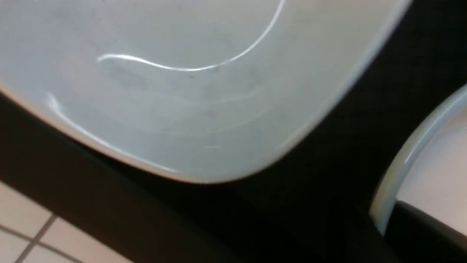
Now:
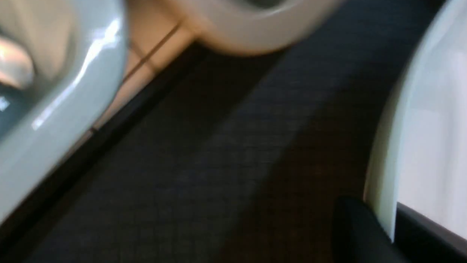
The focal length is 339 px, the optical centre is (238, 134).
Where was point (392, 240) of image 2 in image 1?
on the gripper
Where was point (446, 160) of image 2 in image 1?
out of view
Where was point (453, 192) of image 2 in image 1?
out of view
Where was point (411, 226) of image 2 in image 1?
on the gripper
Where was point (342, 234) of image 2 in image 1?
on the gripper
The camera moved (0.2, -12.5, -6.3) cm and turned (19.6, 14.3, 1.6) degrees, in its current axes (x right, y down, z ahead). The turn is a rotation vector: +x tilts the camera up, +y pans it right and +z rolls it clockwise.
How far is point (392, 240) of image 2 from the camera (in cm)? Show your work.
Match in image 1: it moves with the camera, so can't triangulate
Depth by eye ≈ 9.2 cm
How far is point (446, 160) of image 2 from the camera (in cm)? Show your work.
Match in image 1: out of view, so can't triangulate
Depth by eye ≈ 25.6 cm
